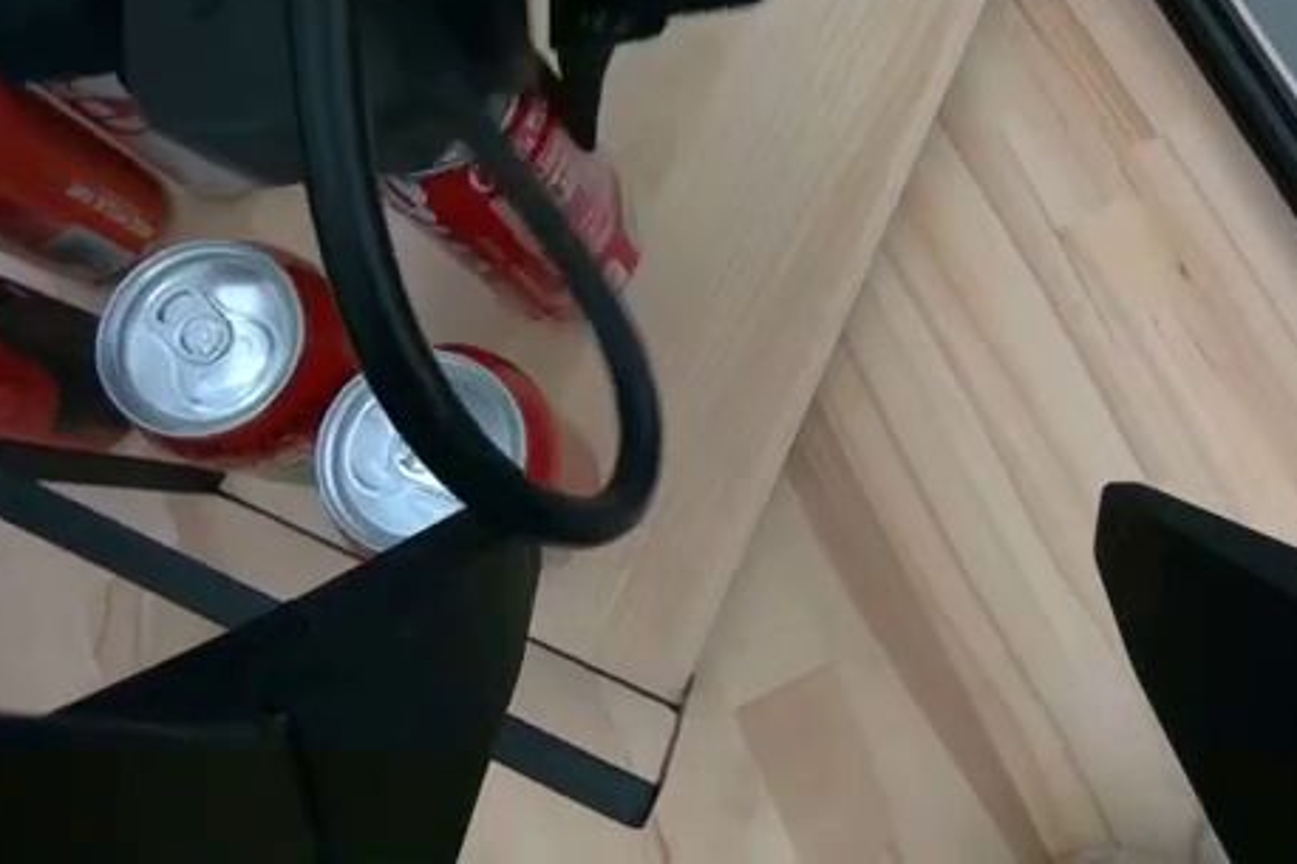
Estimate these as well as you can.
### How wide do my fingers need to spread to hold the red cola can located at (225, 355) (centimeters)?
approximately 6.3 cm

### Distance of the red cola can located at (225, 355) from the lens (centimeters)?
approximately 24.4 cm

